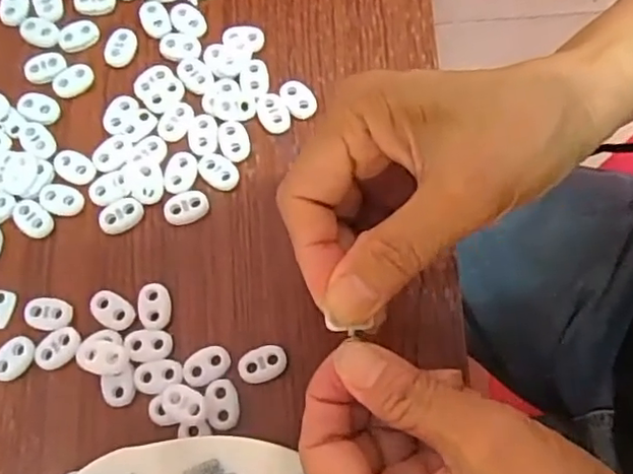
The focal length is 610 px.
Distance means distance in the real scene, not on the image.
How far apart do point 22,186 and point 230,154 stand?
0.107 metres

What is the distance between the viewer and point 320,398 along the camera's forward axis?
214 millimetres

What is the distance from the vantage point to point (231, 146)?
0.317m

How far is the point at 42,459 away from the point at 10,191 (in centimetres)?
13.4

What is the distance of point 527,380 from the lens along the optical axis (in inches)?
18.32

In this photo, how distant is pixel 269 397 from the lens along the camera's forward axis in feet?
0.908

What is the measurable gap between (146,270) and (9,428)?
0.322 ft

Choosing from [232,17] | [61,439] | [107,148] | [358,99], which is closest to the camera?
[358,99]

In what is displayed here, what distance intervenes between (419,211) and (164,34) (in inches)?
8.33

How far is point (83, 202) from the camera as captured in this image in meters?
0.311

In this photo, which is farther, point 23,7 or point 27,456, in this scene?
point 23,7

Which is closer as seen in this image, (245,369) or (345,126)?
(345,126)

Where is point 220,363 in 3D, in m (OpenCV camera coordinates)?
(-0.045, 0.060, 0.284)

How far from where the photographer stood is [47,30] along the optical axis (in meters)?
0.341

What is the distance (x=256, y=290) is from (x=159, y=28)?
6.22 inches

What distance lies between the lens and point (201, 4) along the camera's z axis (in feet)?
1.152

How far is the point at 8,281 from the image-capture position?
0.300 m

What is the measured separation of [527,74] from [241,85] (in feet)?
0.535

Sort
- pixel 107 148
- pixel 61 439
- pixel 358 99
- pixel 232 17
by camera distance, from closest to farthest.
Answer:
pixel 358 99 < pixel 61 439 < pixel 107 148 < pixel 232 17

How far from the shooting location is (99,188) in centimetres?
31.1

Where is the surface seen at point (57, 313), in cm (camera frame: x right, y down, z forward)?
(-12.5, 3.7, 29.1)

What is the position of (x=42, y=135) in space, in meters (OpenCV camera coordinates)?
(-0.145, -0.054, 0.322)
